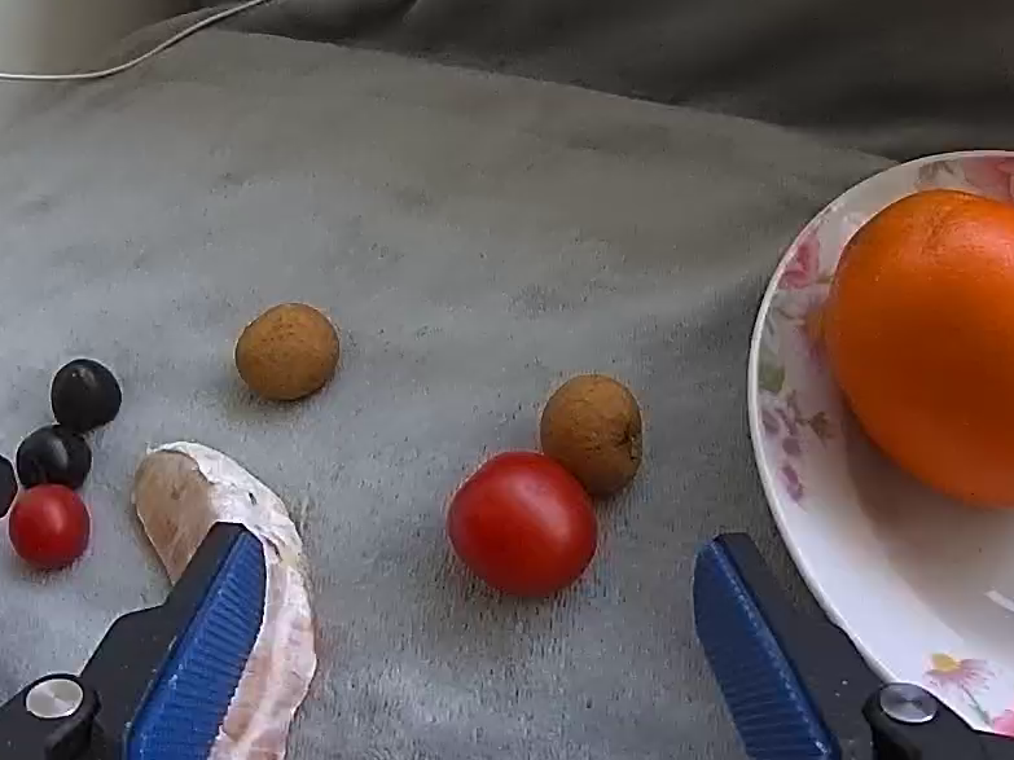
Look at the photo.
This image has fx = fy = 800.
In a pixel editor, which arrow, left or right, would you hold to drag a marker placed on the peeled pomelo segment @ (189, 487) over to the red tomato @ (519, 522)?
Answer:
Right
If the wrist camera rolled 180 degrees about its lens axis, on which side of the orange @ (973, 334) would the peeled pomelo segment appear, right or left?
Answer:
Right
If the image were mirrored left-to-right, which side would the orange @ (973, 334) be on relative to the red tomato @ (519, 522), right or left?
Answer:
Left
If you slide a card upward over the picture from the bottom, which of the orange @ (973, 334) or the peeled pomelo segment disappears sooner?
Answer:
The peeled pomelo segment
